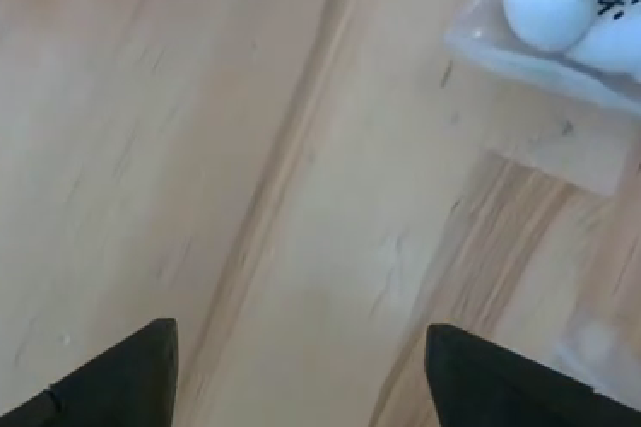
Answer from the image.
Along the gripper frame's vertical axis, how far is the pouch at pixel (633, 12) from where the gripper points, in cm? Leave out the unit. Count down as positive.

-6.5

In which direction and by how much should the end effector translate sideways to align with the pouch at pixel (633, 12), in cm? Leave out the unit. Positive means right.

9.3

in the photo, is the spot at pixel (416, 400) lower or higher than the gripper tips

lower

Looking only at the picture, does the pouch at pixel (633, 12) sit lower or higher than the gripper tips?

higher

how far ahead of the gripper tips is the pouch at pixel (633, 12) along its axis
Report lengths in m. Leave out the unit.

0.065

